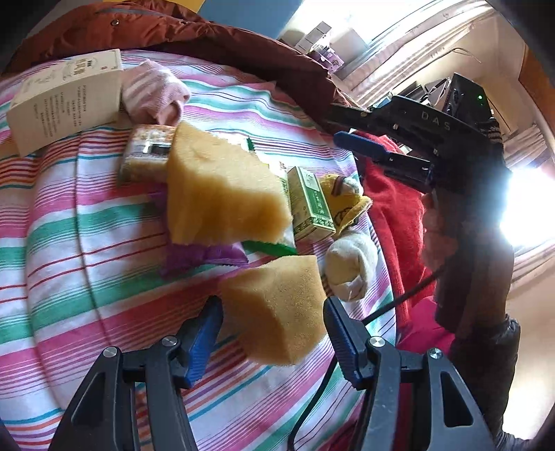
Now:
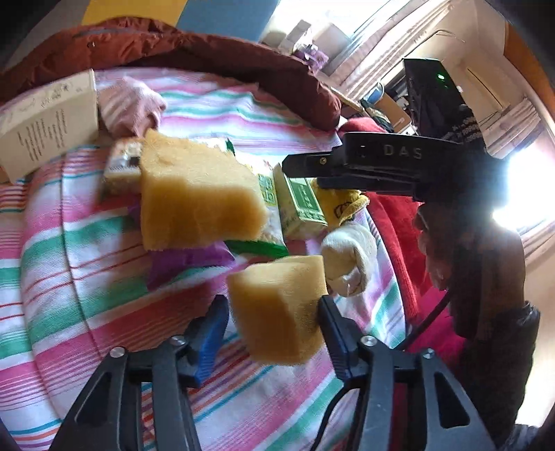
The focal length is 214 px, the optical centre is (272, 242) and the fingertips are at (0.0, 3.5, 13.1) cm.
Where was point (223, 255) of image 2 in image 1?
[237, 254]
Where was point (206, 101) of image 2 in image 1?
[226, 95]
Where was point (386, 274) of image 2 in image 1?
[382, 283]
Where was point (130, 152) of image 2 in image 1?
[152, 139]
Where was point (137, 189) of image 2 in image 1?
[161, 179]
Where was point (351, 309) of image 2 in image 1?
[350, 313]
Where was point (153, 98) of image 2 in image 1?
[179, 86]
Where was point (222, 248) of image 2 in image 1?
[237, 247]
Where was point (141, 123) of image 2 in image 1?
[164, 111]
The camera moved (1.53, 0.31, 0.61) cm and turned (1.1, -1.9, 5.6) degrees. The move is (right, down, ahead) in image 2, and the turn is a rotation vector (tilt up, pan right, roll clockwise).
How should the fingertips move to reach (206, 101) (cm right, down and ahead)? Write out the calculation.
In image 1: (226, 95)
Lens distortion: too large to triangulate
Depth ≈ 22.8 cm
Right of the camera ≈ -8.7 cm
Down from the camera ≈ -18.6 cm
From the fingertips = (right, down, depth) − fingertips = (-8.7, -18.6, 22.8) − (0.0, 3.5, 13.1) = (-8.7, -22.1, 9.7) cm
Would the fingertips close on that exact spot? no
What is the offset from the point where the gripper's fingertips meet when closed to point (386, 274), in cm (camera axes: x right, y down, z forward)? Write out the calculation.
In image 1: (382, 283)
Lens distortion: too large to triangulate
Depth ≈ 23.9 cm
Right of the camera ≈ 14.2 cm
Down from the camera ≈ 4.0 cm
From the fingertips = (right, down, depth) − fingertips = (14.2, 4.0, 23.9) − (0.0, 3.5, 13.1) = (14.2, 0.5, 10.8) cm
Would the fingertips close on that exact spot? no
